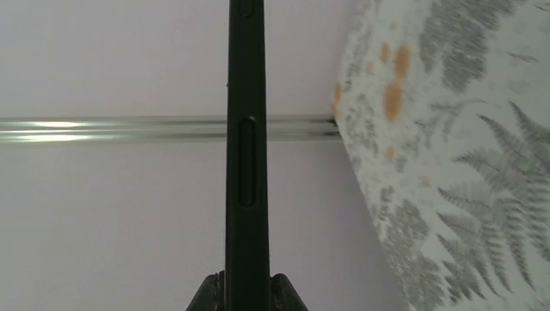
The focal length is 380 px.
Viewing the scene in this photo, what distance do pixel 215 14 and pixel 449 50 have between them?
0.914 feet

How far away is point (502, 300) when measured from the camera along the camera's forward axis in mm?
253

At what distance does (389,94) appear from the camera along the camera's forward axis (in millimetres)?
396

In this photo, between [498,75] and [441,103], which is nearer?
[498,75]

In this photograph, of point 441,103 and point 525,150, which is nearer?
point 525,150

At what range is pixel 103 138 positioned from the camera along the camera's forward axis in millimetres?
549

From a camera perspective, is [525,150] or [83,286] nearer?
[525,150]

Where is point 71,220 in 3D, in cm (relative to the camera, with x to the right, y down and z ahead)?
(-25.6, 8.1, 45.4)

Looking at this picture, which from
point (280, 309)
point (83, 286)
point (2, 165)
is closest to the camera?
point (280, 309)

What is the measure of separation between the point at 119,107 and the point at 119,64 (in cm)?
7.5

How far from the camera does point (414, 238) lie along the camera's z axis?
0.355m

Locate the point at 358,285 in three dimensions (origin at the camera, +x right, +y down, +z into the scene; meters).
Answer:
(0.095, 0.149, 0.444)

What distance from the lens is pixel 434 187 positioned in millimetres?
325

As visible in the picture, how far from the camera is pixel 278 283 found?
0.082m

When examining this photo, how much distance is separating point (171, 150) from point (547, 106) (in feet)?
1.481

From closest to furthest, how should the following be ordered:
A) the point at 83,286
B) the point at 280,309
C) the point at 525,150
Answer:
the point at 280,309
the point at 525,150
the point at 83,286

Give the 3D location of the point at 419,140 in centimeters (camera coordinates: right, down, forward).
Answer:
(12.5, -1.3, 34.5)

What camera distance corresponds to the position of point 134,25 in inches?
18.07

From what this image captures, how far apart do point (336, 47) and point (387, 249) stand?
0.898 ft

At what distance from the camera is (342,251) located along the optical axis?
0.473 m

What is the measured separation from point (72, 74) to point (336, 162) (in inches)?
15.53

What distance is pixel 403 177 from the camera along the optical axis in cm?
37.2

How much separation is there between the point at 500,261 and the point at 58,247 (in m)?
0.438
